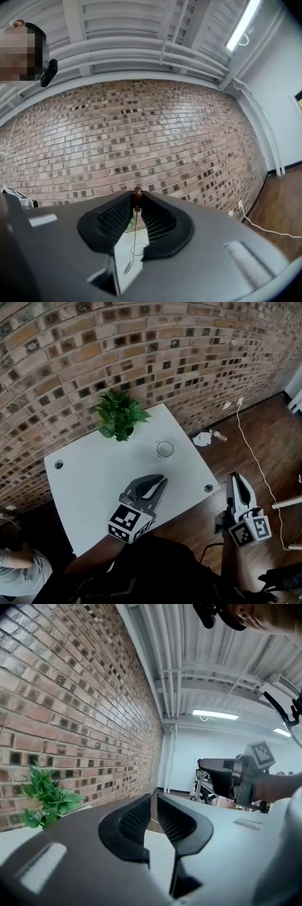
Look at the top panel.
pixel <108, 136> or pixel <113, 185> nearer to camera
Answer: pixel <113, 185>
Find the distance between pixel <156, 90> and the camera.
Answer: 1015 millimetres
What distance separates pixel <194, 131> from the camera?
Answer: 934 millimetres
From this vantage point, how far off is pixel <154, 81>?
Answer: 1089 millimetres
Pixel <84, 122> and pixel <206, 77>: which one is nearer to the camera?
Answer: pixel <84, 122>
